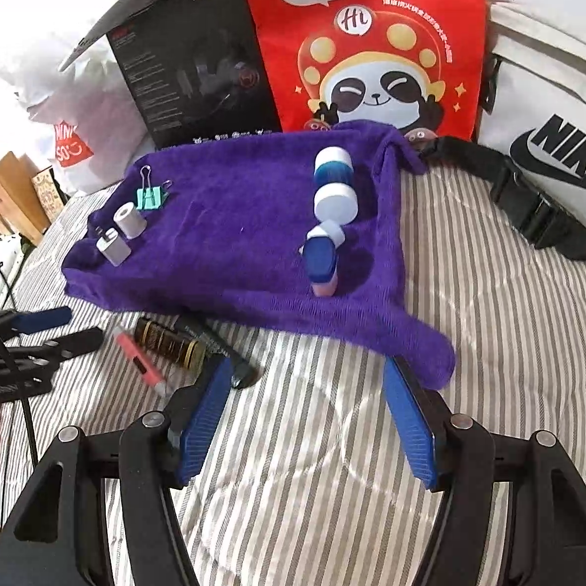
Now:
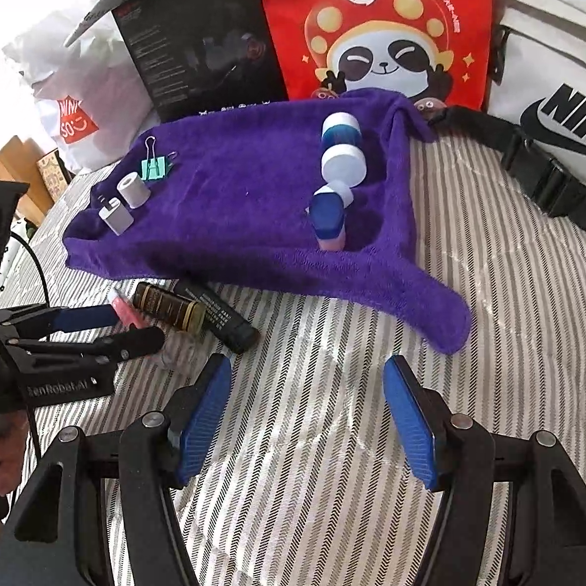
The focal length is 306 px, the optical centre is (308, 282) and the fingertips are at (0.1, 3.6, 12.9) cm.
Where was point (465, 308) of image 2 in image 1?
[450, 348]
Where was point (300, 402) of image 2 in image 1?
[296, 436]
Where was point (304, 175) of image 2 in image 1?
[298, 211]
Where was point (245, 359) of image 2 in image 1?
[243, 396]
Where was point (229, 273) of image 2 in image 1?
[226, 312]
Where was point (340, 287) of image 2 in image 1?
[332, 329]
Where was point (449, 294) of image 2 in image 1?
[435, 335]
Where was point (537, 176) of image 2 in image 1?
[524, 210]
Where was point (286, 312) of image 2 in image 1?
[281, 351]
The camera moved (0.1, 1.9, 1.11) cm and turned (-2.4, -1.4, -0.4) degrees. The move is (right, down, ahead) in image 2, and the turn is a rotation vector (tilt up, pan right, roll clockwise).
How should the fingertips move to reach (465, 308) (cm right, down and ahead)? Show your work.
Match in image 1: (450, 348)
Lens distortion: too large to triangulate
Depth ≈ 15.3 cm
Right of the camera ≈ 8.7 cm
Down from the camera ≈ 1.5 cm
From the fingertips = (right, down, depth) - fingertips = (8.7, 1.5, 15.3) - (0.1, 3.6, 12.9) = (8.6, -2.1, 2.4) cm
Between the fingers? no
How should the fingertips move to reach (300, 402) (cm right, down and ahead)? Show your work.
Match in image 1: (296, 436)
Lens distortion: too large to triangulate
Depth ≈ 16.5 cm
Right of the camera ≈ -0.4 cm
Down from the camera ≈ 6.9 cm
From the fingertips = (right, down, depth) - fingertips = (-0.4, 6.9, 16.5) - (0.1, 3.6, 12.9) = (-0.5, 3.3, 3.6) cm
Between the fingers? no
